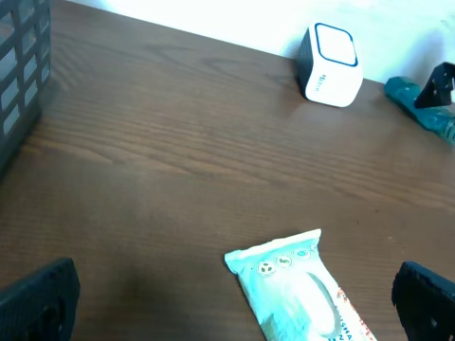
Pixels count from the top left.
- the white barcode scanner target offset from the gripper tips: right by 12.6 cm; up by 1.2 cm; forward by 40.9 cm
- Up/down to aim the fingers at the packet (camera frame): down
- the packet L-R distance from jaws: right by 4.1 cm
